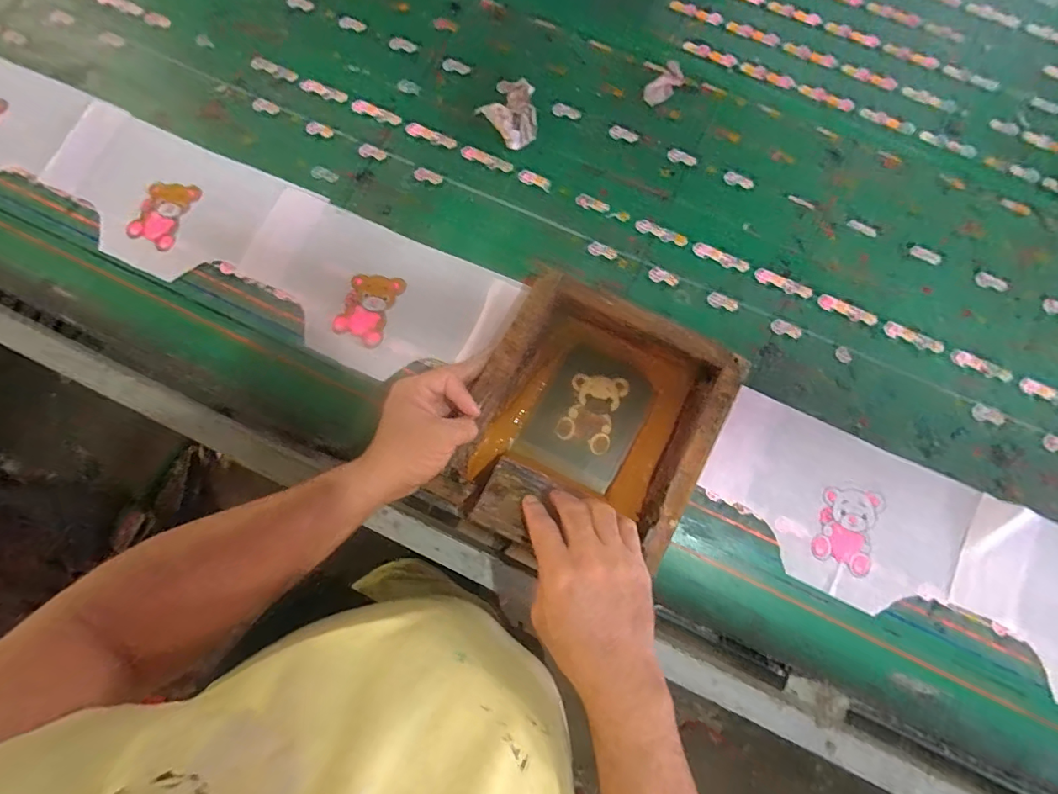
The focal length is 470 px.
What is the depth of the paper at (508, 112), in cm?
56.8
